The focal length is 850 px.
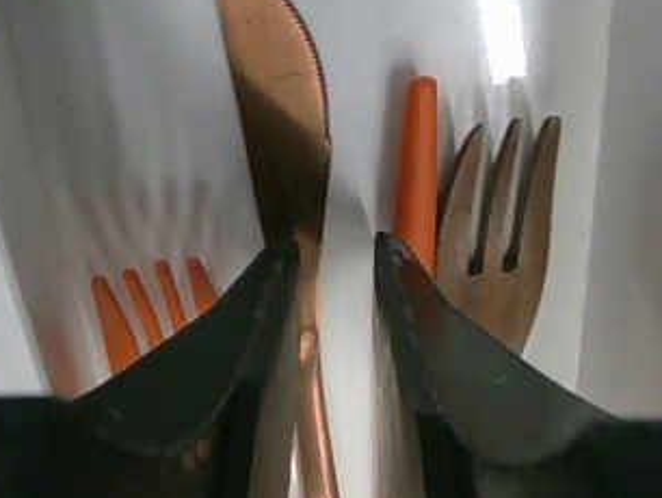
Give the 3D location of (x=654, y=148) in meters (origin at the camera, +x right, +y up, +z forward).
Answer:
(0.054, 0.017, 0.140)

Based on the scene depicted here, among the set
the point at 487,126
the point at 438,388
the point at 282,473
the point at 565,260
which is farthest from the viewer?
the point at 565,260

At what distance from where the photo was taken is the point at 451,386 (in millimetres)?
84

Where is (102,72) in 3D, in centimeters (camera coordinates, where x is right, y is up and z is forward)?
(-3.5, 2.7, 12.6)

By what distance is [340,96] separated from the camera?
13.8 centimetres

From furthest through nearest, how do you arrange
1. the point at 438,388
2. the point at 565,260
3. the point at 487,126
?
the point at 565,260 > the point at 487,126 > the point at 438,388

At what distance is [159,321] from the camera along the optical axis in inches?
5.92

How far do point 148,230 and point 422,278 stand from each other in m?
0.05

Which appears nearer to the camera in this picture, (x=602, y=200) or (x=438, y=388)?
(x=438, y=388)

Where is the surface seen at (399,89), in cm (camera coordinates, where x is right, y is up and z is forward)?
(1.1, 2.7, 14.0)

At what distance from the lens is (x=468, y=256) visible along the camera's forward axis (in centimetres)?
15.7

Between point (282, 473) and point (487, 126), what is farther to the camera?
point (487, 126)

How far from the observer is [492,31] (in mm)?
139

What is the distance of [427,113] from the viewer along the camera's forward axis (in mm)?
139

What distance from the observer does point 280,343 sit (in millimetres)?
113

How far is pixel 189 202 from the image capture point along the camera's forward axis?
0.463ft

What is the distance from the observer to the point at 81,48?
12.4 cm

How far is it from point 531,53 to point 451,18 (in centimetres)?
1.7

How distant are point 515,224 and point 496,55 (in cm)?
3.2

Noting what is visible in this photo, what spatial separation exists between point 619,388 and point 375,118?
79 millimetres

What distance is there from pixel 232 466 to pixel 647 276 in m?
0.10

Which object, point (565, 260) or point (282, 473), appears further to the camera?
point (565, 260)

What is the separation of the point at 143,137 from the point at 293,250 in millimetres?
30
